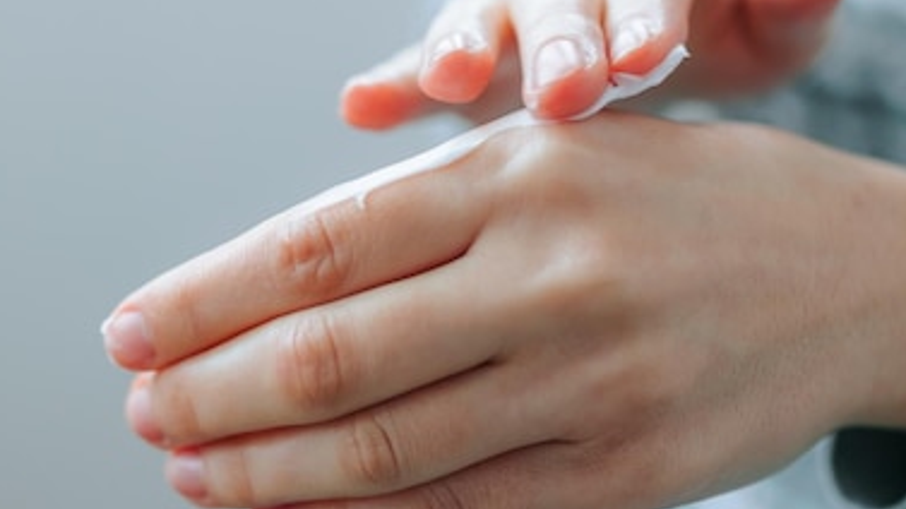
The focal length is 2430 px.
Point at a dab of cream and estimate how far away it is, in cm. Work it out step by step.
Position in the image: (486, 133)
Edge pixels: (279, 214), (683, 56)
Size in the image = √((683 - 279)² + (214 - 56)²) = 434 px
True size ≈ 8.8 cm
Depth = focal length × true size / size in the image = 2430 × 8.8 / 434 = 49.3 cm
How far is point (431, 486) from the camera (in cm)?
48.5
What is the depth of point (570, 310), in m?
0.471
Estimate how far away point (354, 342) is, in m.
0.471
